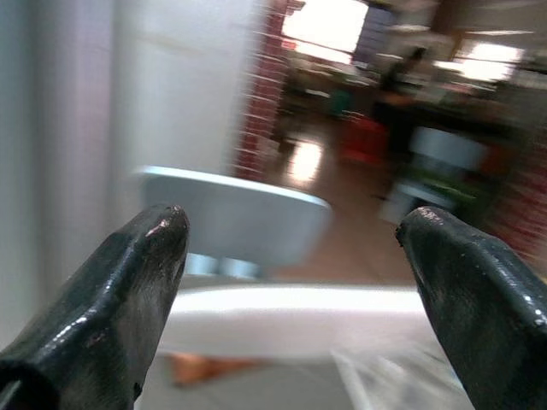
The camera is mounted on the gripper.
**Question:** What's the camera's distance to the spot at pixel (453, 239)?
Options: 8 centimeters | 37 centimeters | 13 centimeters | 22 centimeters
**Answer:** 8 centimeters

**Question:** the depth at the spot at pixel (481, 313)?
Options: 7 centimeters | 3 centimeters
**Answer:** 7 centimeters

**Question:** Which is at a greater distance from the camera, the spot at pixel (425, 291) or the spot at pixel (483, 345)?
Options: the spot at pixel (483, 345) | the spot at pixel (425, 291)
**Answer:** the spot at pixel (425, 291)

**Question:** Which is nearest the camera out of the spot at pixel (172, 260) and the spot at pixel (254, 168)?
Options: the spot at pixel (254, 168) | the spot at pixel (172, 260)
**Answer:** the spot at pixel (172, 260)

